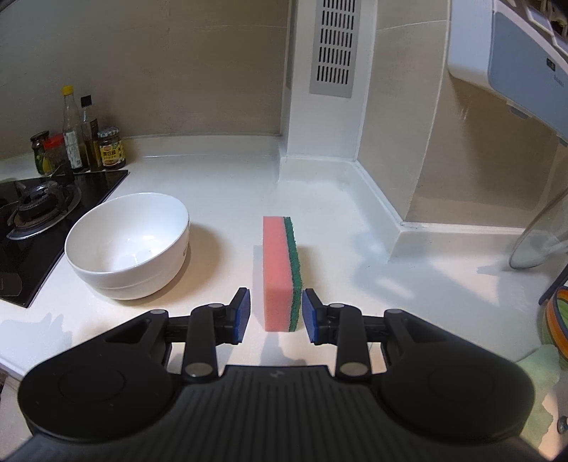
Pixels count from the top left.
Q: Judging by the image, how wide do you think the sponge at (282, 274) is?
[a] 19 mm
[b] 34 mm
A: b
Q: Tell me how far into the scene the empty white bowl at (130, 245) sits, measured from the camera.
[a] 710 mm
[b] 329 mm
A: b
Q: What is the real-world size of the sponge at (282, 274) at its longest?
[a] 81 mm
[b] 127 mm
A: b
Q: What's the distance to the sponge at (282, 274) from the camera position?
[a] 118 mm
[b] 232 mm
A: b
